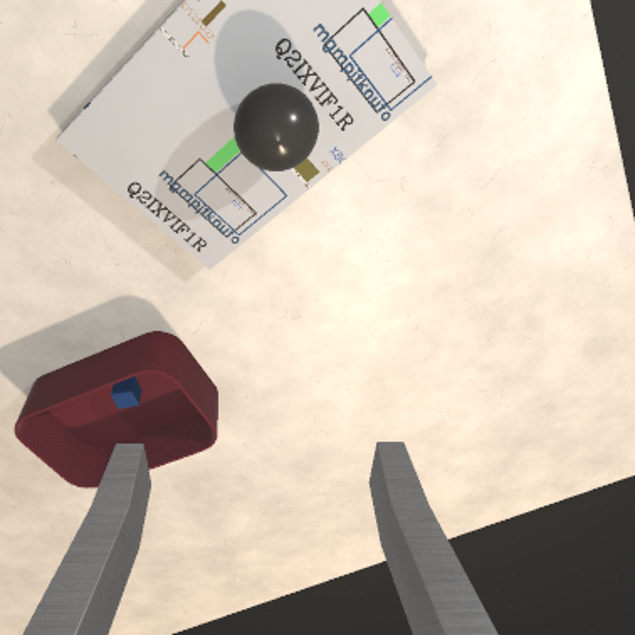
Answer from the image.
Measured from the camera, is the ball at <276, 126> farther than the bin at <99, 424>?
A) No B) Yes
A)
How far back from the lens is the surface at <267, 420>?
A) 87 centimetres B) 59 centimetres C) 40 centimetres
B)
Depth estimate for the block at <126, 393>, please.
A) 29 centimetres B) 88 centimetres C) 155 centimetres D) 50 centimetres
D)
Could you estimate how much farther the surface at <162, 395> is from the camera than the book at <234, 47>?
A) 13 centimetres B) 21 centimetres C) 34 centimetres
B)
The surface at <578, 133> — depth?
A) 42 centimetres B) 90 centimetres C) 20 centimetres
A)
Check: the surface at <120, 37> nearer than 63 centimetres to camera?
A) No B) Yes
B)
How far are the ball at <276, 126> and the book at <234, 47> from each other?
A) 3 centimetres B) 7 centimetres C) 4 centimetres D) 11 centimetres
B)
